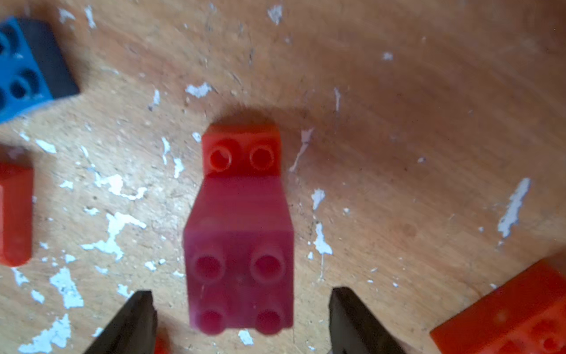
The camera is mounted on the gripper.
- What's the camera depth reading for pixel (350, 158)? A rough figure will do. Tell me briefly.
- Around 0.14 meters.
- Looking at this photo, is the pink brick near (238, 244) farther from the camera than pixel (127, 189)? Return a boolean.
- false
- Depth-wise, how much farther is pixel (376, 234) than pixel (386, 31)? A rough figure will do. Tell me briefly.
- That's about 0.03 meters.
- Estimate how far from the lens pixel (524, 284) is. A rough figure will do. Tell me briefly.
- Its depth is about 0.17 meters.
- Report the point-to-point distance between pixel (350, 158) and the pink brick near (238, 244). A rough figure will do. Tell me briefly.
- Estimated: 0.08 meters.
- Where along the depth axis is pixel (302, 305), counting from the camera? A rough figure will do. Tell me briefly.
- 0.17 meters or so.
